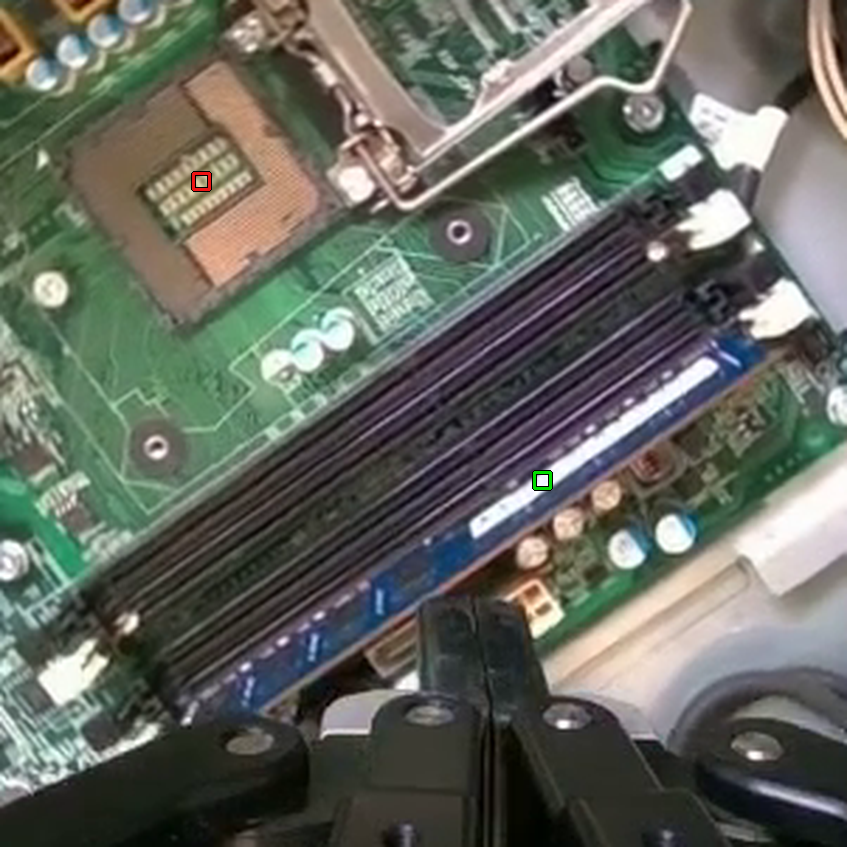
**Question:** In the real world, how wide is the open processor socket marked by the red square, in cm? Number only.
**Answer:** 3.8

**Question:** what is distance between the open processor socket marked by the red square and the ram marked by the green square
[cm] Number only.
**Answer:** 8.8

